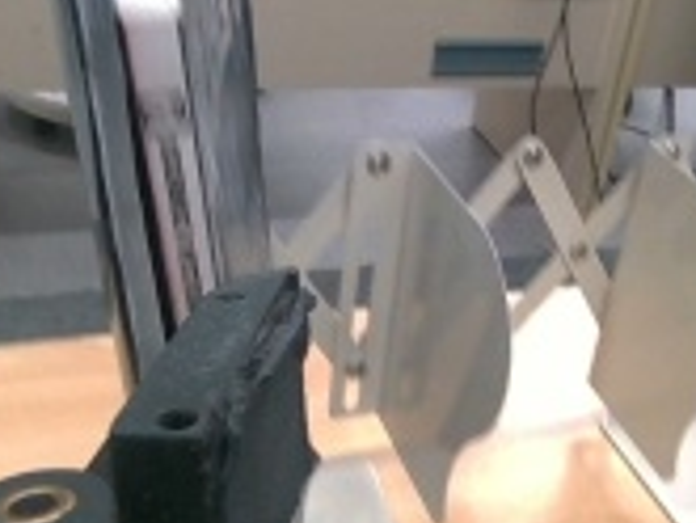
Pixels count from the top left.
Distance, the point at column 6, row 111 to the point at column 677, row 103 in cm? Return JSON.
Answer:
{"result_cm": 156.8}
What's the range from the camera to the point at column 52, row 360 in cm? Return JSON.
Answer:
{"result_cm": 46.9}
Is the point at column 314, row 377 at less than 30 centimeters from the camera? Return JSON.
Answer:
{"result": false}
depth from camera for the point at column 660, row 385
In cm, please. Return JSON.
Answer:
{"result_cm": 39.5}
For the point at column 677, row 103 and the point at column 601, row 398, how much farther from the camera is the first in cm? Return JSON.
Answer:
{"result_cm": 166.1}
I want to know how far the point at column 660, row 385 is from the point at column 52, row 360. In cm, please. Return JSON.
Answer:
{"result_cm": 29.5}
